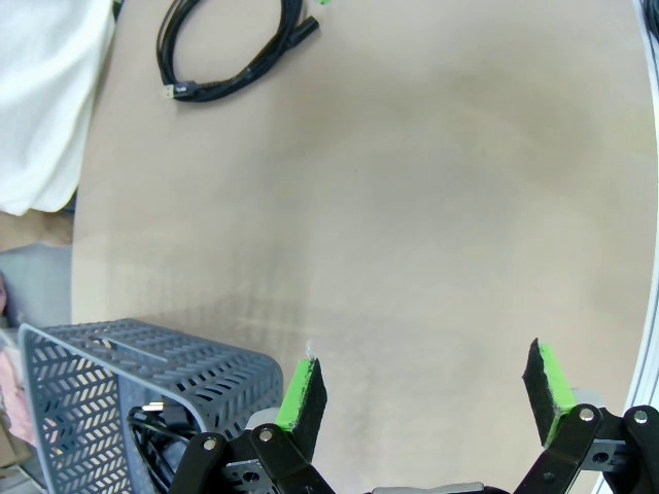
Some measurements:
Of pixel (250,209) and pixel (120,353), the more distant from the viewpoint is pixel (250,209).
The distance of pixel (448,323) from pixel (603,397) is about 16cm.
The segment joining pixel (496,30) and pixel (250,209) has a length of 26cm.
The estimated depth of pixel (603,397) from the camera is 23cm.
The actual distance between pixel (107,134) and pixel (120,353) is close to 27cm.
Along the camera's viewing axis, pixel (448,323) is 27cm out.
